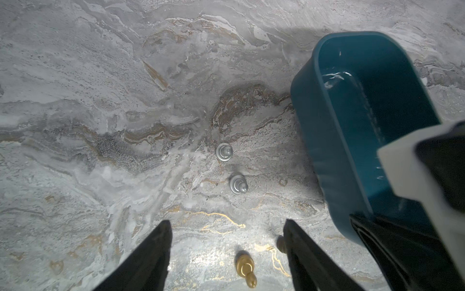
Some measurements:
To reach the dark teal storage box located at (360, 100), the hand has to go right.
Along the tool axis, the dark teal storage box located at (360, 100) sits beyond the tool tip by 0.216 m.
